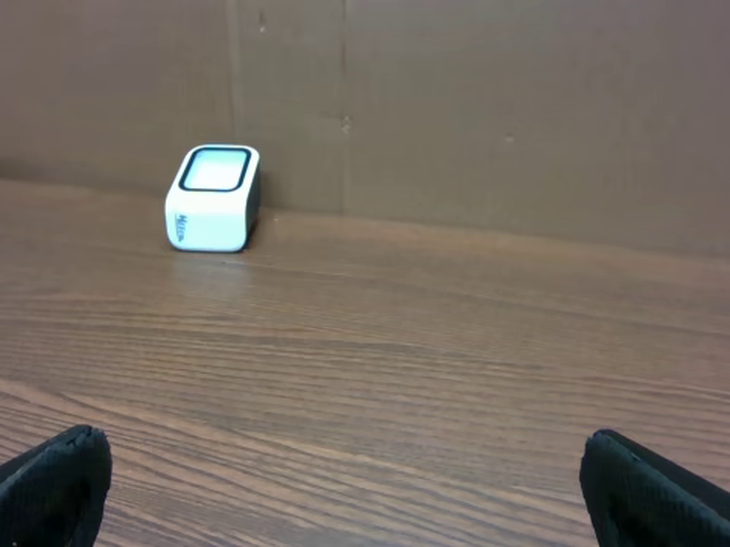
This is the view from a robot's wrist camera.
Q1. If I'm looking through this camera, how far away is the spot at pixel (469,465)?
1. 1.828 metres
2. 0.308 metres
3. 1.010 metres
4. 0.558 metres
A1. 2

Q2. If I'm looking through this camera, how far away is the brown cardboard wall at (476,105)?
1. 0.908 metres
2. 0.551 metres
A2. 2

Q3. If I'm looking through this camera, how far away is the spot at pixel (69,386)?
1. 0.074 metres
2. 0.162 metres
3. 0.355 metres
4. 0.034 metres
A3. 3

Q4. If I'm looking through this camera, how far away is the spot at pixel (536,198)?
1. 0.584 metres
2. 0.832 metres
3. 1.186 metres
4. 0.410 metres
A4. 1

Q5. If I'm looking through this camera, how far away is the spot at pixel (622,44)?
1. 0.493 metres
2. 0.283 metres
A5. 1

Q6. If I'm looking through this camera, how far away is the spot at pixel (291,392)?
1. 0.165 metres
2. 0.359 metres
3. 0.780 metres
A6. 2

